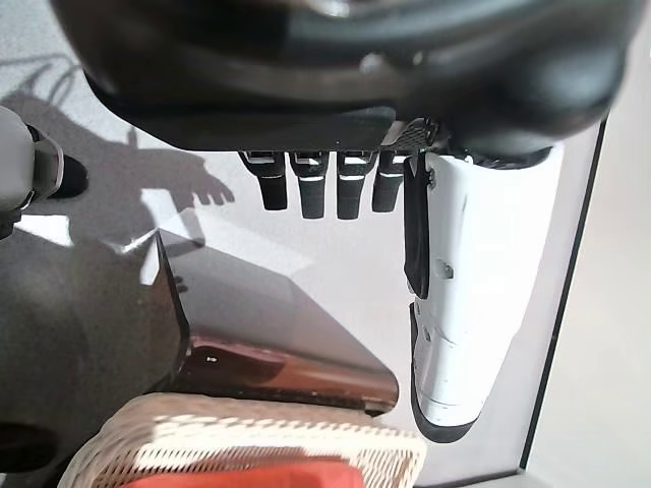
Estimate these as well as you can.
proximity winner point (152, 174) vs point (264, 418): point (264, 418)
proximity winner point (96, 141) vs point (225, 222): point (96, 141)
proximity winner point (218, 432) vs point (87, 129): point (218, 432)
camera range to point (308, 322) (cm): 44
direct distance point (152, 174)–point (87, 129) (cm): 10
